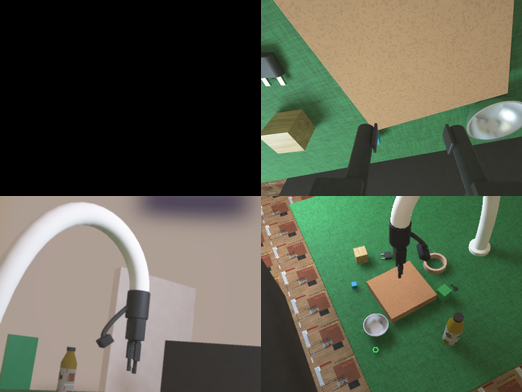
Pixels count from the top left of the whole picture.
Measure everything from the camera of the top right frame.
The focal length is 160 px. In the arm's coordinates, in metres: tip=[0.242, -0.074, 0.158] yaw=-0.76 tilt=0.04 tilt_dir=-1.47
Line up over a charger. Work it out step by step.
Charger: at (271, 69)
Where the gripper would land: (401, 62)
Gap right in the image ≈ -0.165 m
Gap up in the image ≈ -0.017 m
Image right, in the arm's axes = (cos(yaw), sin(yaw)) = (cos(-0.76), sin(-0.76)) = (0.725, -0.689)
Image up, in the arm's axes = (-sin(yaw), cos(yaw)) = (0.689, 0.725)
Move = gap right × image right + gap up × image up = -0.165 × (0.725, -0.689) + (-0.017) × (0.689, 0.725) = (-0.131, 0.101) m
New position = tip + move = (0.242, -0.074) + (-0.131, 0.101) = (0.111, 0.027) m
Distance to move = √((-0.131)² + 0.101²) = 0.165 m
Lined up to begin with (within 0.02 m)? 0.165 ≥ 0.02, so no
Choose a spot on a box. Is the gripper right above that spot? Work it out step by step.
Box: at (409, 52)
Where the gripper would land: (401, 62)
Gap right in the image ≈ 0.007 m
Gap up in the image ≈ 0.011 m
Image right, in the arm's axes = (cos(yaw), sin(yaw)) = (cos(-0.76), sin(-0.76)) = (0.725, -0.689)
Image up, in the arm's axes = (-sin(yaw), cos(yaw)) = (0.689, 0.725)
Move = gap right × image right + gap up × image up = 0.007 × (0.725, -0.689) + 0.011 × (0.689, 0.725) = (0.013, 0.003) m
New position = tip + move = (0.242, -0.074) + (0.013, 0.003) = (0.255, -0.071) m
Distance to move = √(0.013² + 0.003²) = 0.013 m
Lined up (within 0.02 m)? 0.013 < 0.02, so yes
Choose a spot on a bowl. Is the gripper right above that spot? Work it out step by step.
Bowl: at (494, 118)
Where the gripper would land: (401, 62)
Gap right in the image ≈ 0.170 m
Gap up in the image ≈ -0.124 m
Image right, in the arm's axes = (cos(yaw), sin(yaw)) = (cos(-0.76), sin(-0.76)) = (0.725, -0.689)
Image up, in the arm's axes = (-sin(yaw), cos(yaw)) = (0.689, 0.725)
Move = gap right × image right + gap up × image up = 0.170 × (0.725, -0.689) + (-0.124) × (0.689, 0.725) = (0.038, -0.207) m
New position = tip + move = (0.242, -0.074) + (0.038, -0.207) = (0.280, -0.281) m
Distance to move = √(0.038² + (-0.207)²) = 0.210 m
Lined up (within 0.02 m)? 0.210 ≥ 0.02, so no
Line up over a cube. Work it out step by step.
Cube: at (288, 131)
Where the gripper would land: (401, 62)
Gap right in the image ≈ -0.164 m
Gap up in the image ≈ -0.103 m
Image right, in the arm's axes = (cos(yaw), sin(yaw)) = (cos(-0.76), sin(-0.76)) = (0.725, -0.689)
Image up, in the arm's axes = (-sin(yaw), cos(yaw)) = (0.689, 0.725)
Move = gap right × image right + gap up × image up = -0.164 × (0.725, -0.689) + (-0.103) × (0.689, 0.725) = (-0.190, 0.038) m
New position = tip + move = (0.242, -0.074) + (-0.190, 0.038) = (0.052, -0.036) m
Distance to move = √((-0.190)² + 0.038²) = 0.194 m
Lined up to begin with (within 0.02 m)? 0.194 ≥ 0.02, so no
